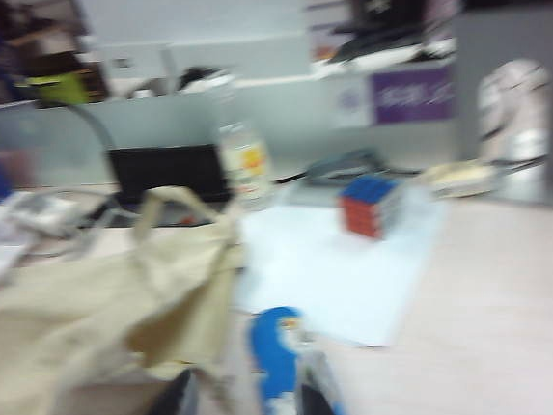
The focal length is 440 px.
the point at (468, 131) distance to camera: 61.1 centimetres
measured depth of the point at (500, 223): 53.9 centimetres
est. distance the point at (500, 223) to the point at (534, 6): 25.3 centimetres
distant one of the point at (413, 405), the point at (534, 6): The point at (534, 6)
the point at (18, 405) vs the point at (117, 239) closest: The point at (18, 405)
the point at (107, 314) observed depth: 51.4 centimetres
